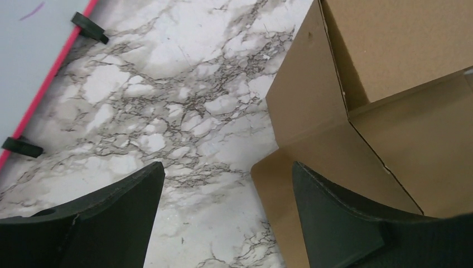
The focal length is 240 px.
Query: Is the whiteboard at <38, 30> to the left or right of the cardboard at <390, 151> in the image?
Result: left
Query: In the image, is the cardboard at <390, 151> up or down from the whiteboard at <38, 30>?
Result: down
